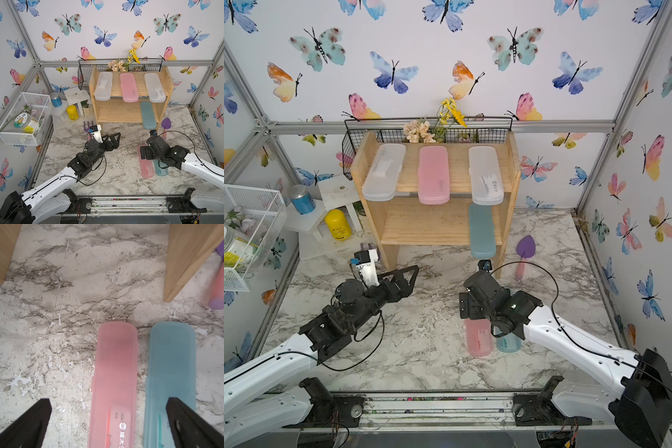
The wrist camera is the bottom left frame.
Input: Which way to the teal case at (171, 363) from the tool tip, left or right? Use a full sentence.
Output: To reach the teal case at (171, 363), the hand has to go right.
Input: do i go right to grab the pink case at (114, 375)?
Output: Yep
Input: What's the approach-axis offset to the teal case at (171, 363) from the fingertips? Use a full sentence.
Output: Only counting the approach direction, the teal case at (171, 363) is forward of the fingertip plane by 11.2 centimeters.
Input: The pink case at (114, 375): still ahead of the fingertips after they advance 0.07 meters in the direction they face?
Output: Yep
